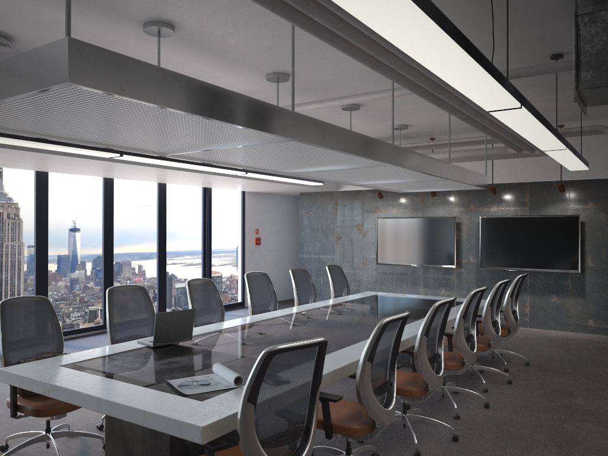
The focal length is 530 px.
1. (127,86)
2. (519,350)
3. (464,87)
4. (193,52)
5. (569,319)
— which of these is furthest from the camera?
(569,319)

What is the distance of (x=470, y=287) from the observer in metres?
9.70

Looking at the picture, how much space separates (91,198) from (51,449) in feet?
17.1

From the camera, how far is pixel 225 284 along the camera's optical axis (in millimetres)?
11121

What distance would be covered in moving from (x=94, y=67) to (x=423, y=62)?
1457mm

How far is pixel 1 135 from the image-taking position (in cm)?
444

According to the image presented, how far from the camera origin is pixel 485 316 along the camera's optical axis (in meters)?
5.59

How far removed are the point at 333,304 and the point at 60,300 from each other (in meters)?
4.34

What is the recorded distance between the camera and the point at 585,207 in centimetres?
867

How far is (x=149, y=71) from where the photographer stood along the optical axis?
8.31ft

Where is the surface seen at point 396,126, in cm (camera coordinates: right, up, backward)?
(145, 160, -828)

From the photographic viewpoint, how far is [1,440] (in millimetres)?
4212

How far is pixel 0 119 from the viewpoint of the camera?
2.98 m

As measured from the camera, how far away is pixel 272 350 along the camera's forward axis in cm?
240

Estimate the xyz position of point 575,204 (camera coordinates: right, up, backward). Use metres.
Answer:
(4.51, 0.39, -8.75)

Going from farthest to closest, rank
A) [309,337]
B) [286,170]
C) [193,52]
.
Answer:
[286,170] → [193,52] → [309,337]

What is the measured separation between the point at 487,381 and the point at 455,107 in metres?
3.07

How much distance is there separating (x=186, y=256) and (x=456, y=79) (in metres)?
8.29

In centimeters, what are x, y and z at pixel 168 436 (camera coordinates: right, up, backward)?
(-82, -125, -317)

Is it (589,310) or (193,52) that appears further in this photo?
(589,310)

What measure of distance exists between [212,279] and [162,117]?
318 inches

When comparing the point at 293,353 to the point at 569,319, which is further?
the point at 569,319
